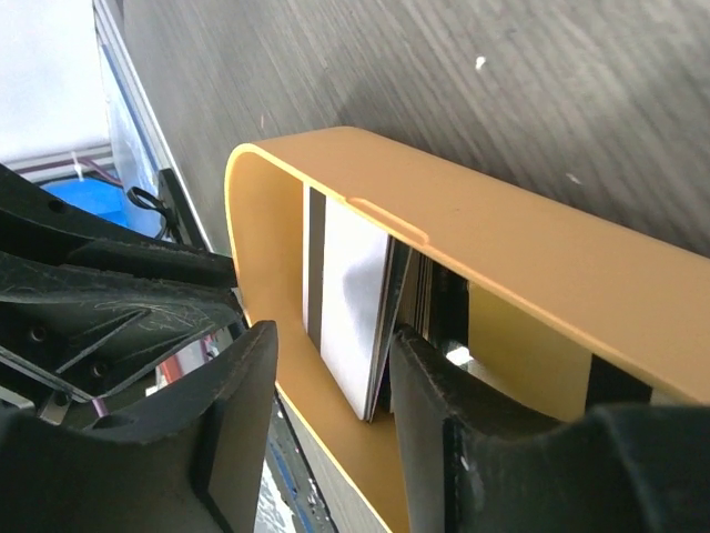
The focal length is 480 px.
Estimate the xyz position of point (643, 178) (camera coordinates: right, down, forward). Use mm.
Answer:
(56, -17, 94)

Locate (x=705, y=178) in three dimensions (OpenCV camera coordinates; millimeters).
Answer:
(61, -15, 86)

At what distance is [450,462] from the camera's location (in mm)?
66

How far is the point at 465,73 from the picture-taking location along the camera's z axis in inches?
4.79

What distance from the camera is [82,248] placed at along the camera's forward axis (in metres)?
0.190

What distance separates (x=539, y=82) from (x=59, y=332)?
0.195m

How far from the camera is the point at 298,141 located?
0.142m

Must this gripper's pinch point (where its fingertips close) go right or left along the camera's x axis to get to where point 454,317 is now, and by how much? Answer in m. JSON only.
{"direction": "right", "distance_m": 0.038}

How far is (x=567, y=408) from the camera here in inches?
4.53

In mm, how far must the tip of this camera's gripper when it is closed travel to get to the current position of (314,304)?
35

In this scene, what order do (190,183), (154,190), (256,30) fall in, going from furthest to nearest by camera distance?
1. (154,190)
2. (190,183)
3. (256,30)

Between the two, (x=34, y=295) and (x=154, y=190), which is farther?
(x=154, y=190)

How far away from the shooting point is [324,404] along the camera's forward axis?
0.181 m

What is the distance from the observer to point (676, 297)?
75mm

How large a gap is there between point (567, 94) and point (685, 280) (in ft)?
0.148

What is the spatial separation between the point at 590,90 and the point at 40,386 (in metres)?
0.224

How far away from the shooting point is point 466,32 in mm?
118

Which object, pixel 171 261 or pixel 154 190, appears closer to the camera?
pixel 171 261

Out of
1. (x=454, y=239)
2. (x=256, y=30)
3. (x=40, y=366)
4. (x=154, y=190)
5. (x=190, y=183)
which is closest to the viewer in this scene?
(x=454, y=239)

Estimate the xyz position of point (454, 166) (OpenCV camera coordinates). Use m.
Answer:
(0.026, -0.026, 0.127)

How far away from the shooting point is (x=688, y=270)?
0.275 feet

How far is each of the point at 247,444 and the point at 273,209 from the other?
10.3cm

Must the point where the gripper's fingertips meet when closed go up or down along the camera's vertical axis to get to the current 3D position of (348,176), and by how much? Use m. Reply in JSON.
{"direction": "up", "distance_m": 0.042}

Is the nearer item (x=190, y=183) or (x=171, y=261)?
(x=171, y=261)

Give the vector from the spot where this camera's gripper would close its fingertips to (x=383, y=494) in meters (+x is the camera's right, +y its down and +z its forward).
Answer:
(0.016, 0.052, 0.001)

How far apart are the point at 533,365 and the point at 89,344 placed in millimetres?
167

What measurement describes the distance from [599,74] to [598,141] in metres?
0.013
